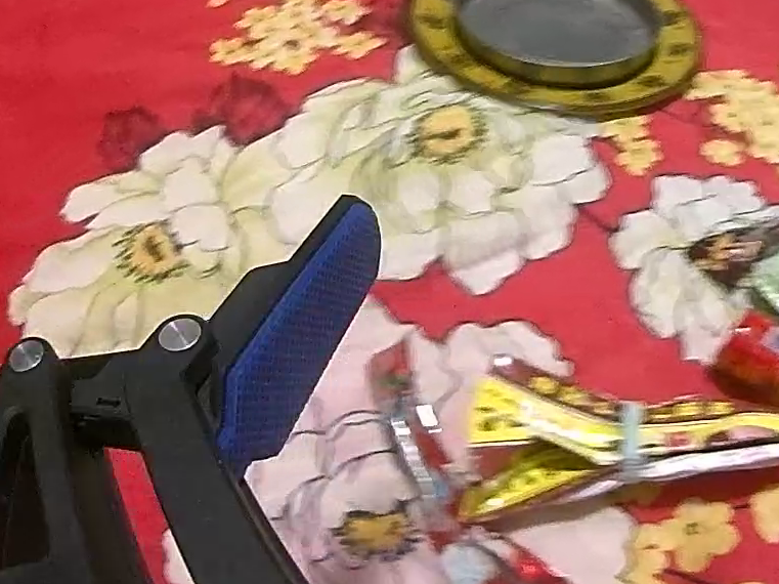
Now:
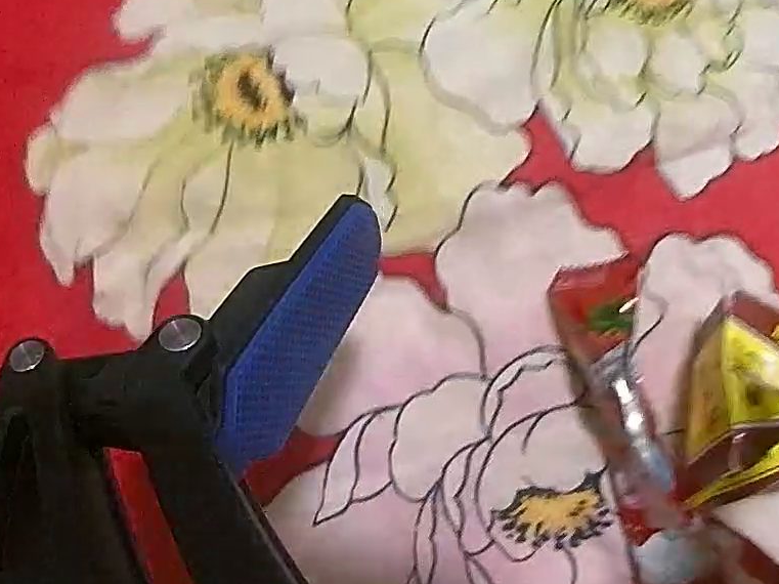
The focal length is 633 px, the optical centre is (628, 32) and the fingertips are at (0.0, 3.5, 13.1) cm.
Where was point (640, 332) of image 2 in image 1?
[437, 397]
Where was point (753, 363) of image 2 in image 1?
[511, 408]
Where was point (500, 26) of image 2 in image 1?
[324, 184]
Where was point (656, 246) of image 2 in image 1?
[452, 333]
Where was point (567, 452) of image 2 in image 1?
[382, 485]
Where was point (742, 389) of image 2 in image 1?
[480, 425]
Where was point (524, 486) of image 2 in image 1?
[350, 509]
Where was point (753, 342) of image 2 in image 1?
[512, 392]
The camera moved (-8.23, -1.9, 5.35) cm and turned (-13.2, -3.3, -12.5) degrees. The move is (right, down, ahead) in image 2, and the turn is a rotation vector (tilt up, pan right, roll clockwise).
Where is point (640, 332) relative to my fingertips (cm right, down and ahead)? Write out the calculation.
Match in image 1: (437, 397)
Lens distortion: too large to triangulate
Estimated depth ~ 16.8 cm
Right of the camera ~ 0.3 cm
Down from the camera ~ 8.7 cm
From the fingertips = (right, down, depth) - fingertips = (0.3, 8.7, 16.8) - (0.0, 3.5, 13.1) = (0.3, 5.2, 3.7) cm
Is that point where the fingertips would close? no
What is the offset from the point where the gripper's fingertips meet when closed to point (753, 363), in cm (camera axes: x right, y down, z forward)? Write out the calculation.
Match in image 1: (511, 408)
Lens distortion: too large to triangulate
Estimated depth ~ 14.3 cm
Right of the camera ~ 3.2 cm
Down from the camera ~ 8.4 cm
From the fingertips = (right, down, depth) - fingertips = (3.2, 8.4, 14.3) - (0.0, 3.5, 13.1) = (3.2, 4.9, 1.2) cm
Is that point where the fingertips would close? no
